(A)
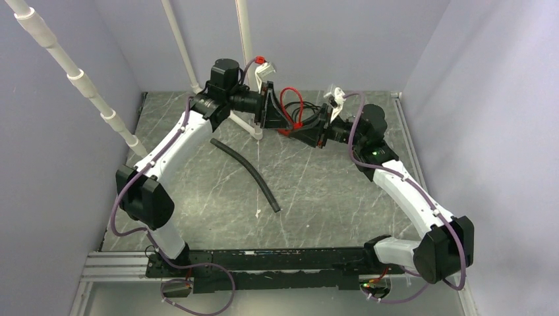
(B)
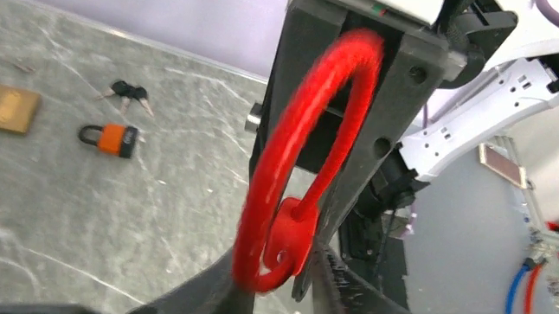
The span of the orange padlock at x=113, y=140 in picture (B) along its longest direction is 8 centimetres.
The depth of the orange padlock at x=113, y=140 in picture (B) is 50 centimetres.
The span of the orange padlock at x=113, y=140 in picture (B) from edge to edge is 4 centimetres.
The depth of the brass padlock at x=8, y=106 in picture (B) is 47 centimetres.
